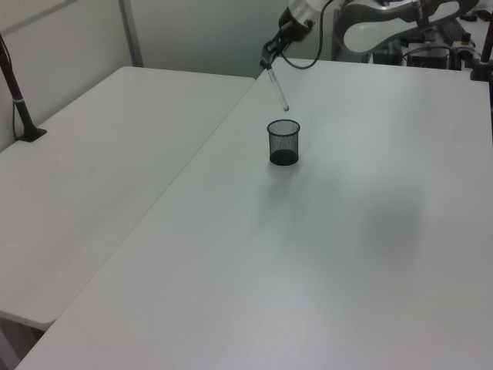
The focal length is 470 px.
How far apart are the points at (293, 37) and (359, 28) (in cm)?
19.8
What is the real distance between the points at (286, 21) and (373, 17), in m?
0.220
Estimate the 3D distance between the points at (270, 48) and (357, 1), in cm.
23.1
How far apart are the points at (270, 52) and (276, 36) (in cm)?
3.8
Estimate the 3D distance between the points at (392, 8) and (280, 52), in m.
0.305
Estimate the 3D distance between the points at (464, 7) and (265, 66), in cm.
47.2
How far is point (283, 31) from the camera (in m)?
1.041
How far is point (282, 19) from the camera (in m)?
1.035
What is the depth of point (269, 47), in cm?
106.2
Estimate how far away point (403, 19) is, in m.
0.860
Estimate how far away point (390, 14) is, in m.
0.858
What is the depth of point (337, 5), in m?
0.973
